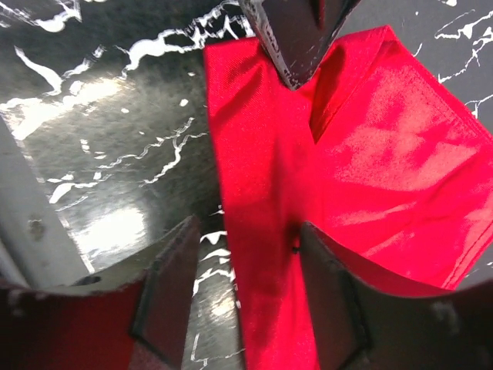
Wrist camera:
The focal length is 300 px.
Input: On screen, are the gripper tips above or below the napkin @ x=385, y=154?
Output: Below
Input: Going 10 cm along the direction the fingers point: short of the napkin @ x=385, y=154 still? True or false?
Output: False
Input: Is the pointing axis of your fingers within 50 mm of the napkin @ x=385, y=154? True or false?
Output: False
